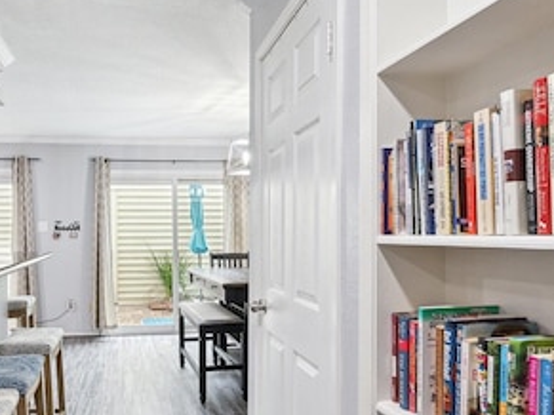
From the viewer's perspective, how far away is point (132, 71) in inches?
156

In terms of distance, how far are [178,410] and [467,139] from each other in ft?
10.7

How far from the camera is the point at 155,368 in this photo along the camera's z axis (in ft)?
16.1

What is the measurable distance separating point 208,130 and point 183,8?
336 cm

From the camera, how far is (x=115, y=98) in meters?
4.68

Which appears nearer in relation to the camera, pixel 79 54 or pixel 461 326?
pixel 461 326

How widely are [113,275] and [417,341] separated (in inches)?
229

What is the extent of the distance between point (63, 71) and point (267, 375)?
281cm

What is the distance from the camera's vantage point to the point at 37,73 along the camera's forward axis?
154 inches

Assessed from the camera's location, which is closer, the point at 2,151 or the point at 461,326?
the point at 461,326

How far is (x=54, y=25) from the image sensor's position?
3.04 meters

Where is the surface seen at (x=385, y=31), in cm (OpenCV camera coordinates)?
(25, -42, 137)

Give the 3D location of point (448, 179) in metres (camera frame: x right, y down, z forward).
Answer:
(0.35, -0.05, 1.18)

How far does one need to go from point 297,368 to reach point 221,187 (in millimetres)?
5197

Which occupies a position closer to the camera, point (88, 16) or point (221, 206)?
point (88, 16)

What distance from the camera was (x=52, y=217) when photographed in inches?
251

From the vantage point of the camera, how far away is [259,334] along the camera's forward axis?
97.6 inches

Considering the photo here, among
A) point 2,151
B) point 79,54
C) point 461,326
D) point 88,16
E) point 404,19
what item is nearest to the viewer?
point 461,326

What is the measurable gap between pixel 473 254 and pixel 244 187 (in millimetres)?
5584

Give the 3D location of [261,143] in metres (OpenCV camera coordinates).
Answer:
(-0.09, -0.29, 2.56)

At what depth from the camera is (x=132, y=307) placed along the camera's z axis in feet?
21.9

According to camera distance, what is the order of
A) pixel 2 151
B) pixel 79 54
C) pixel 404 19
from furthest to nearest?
pixel 2 151
pixel 79 54
pixel 404 19

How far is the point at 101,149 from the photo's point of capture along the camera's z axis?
6612 millimetres
